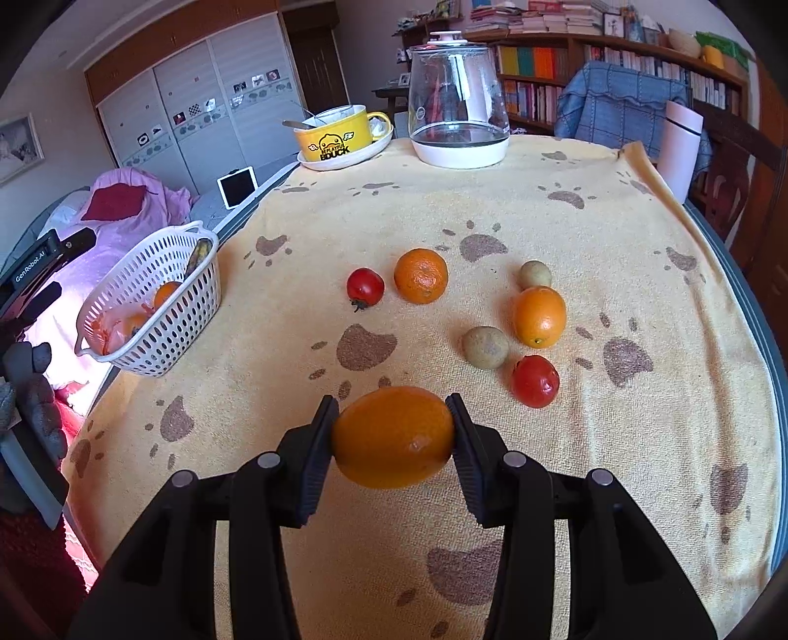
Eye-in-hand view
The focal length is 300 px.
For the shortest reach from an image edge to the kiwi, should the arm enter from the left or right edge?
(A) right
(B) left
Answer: (A) right
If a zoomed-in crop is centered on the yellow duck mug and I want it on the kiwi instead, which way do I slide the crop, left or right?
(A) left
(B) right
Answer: (B) right
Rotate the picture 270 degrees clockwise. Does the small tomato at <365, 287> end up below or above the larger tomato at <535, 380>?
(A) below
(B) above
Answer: (A) below
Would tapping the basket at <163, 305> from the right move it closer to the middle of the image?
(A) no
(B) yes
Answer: (A) no
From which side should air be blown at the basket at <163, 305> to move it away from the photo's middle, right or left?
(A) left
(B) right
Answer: (B) right
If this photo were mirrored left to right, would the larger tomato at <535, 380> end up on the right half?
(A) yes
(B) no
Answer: (B) no
